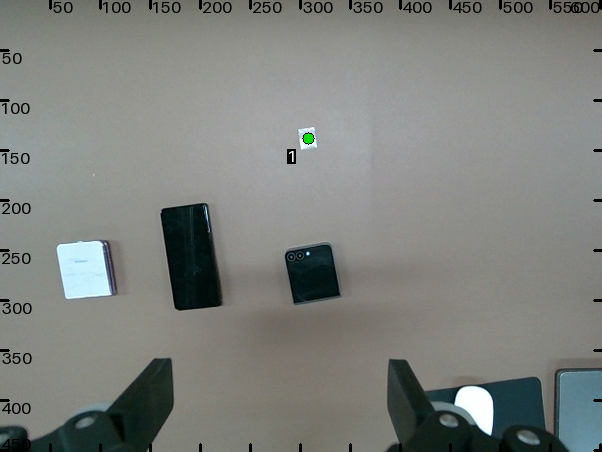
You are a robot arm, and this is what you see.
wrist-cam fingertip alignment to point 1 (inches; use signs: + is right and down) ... [0.6, -6.4]
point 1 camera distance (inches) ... 21.0
